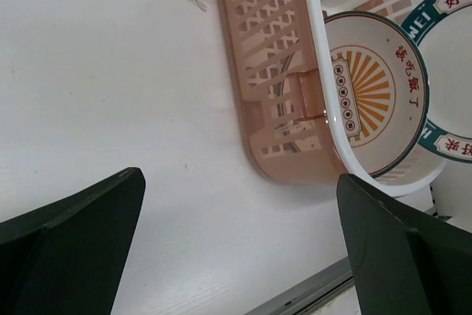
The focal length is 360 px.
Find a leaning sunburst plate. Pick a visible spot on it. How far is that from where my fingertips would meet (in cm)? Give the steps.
Where the fingertips would meet: pixel (238, 177), depth ≈ 14.9 cm
Leaning sunburst plate: pixel (376, 93), depth ≈ 40.8 cm
Forward = object depth − fingertip depth = 40.8 − 14.9 = 25.9 cm
Right of the fingertips ≈ 14.7 cm
Down from the fingertips ≈ -6.7 cm
Total distance = √(forward² + right² + down²) = √(25.9² + 14.7² + (-6.7)²) = 30.5 cm
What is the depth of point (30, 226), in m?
0.085
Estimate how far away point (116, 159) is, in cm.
35.1
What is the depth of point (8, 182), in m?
0.289
